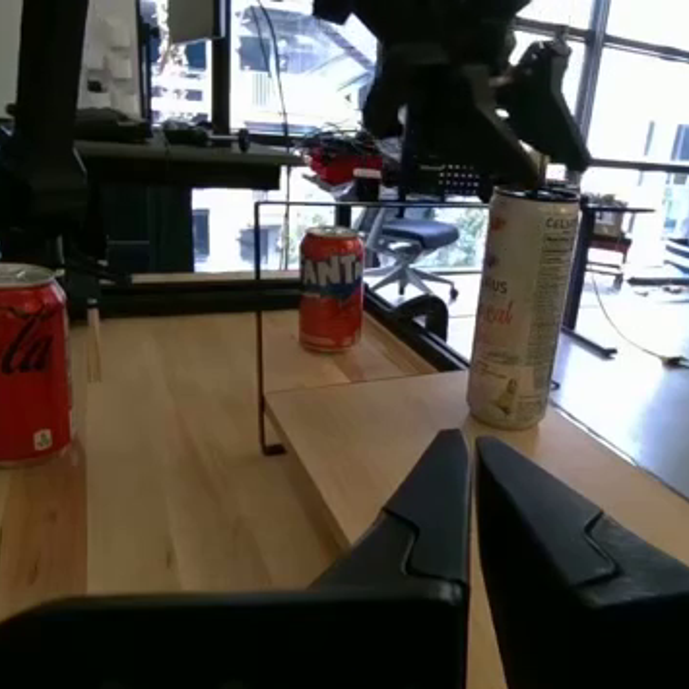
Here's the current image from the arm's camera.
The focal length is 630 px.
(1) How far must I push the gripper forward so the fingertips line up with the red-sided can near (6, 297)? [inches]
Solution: ~10.4 in
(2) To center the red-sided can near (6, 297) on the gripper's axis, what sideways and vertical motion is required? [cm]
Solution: 26.0 cm left, 4.5 cm down
